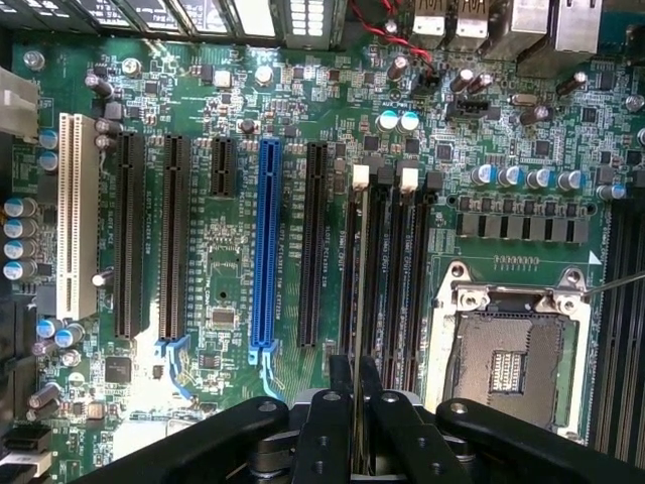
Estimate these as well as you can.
distance camera to the open CPU socket near x=510, y=357: 7.4 in
Euclidean distance the spot at x=459, y=19 to the ram near x=356, y=301: 5.0 in
camera range to the ram near x=356, y=301: 7.2 in
